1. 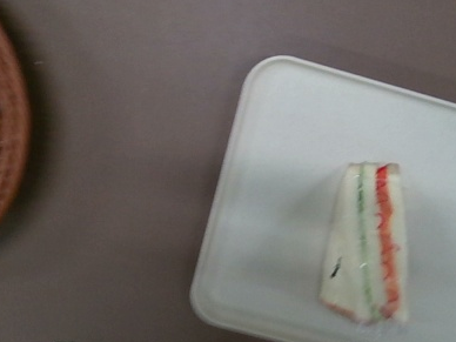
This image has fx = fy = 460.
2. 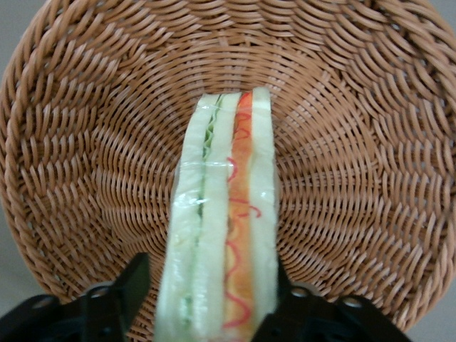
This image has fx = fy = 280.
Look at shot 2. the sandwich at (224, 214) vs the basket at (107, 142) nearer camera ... The sandwich
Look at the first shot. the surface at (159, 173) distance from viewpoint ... 437 millimetres
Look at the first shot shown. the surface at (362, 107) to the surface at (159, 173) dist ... 197 millimetres
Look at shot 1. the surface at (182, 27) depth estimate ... 413 millimetres
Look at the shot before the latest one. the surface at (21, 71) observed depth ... 429 millimetres
